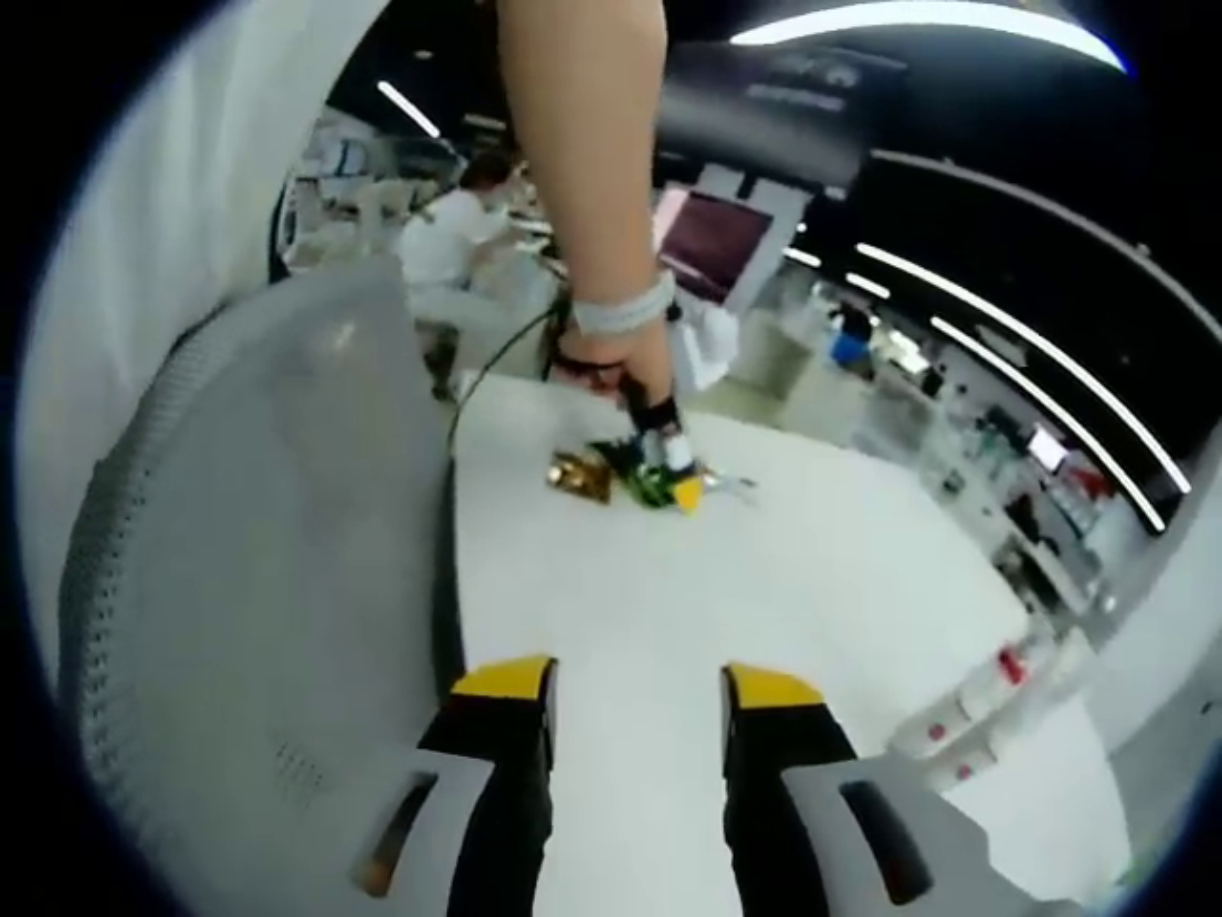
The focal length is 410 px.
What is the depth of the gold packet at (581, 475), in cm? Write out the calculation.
Actual span ≈ 6.0 cm
Endpoints: (551, 466), (609, 484)
Span in the image = sqrt((609 - 551)^2 + (484 - 466)^2) = 61 px
Depth = focal length * actual span / span in the image = 410 * 6.0 / 61 = 40.3 cm
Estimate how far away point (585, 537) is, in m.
0.33
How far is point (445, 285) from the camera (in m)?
1.39
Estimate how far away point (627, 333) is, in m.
0.26
